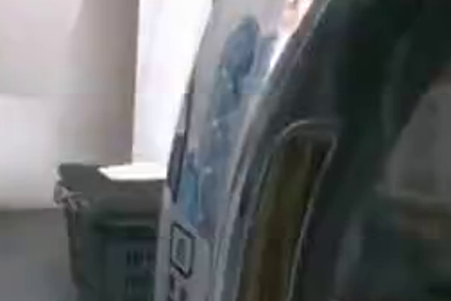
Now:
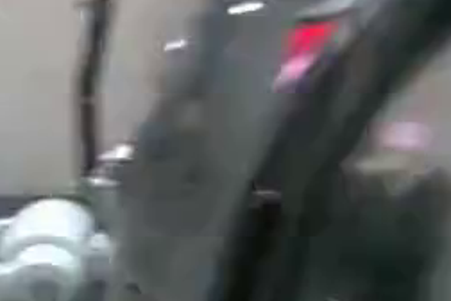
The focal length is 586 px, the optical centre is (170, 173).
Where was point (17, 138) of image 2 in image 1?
out of view
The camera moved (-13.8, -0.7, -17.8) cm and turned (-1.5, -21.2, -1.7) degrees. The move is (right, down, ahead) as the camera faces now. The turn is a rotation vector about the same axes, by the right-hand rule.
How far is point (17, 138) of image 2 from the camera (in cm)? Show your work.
In image 1: out of view, so can't triangulate
Depth ≈ 304.4 cm
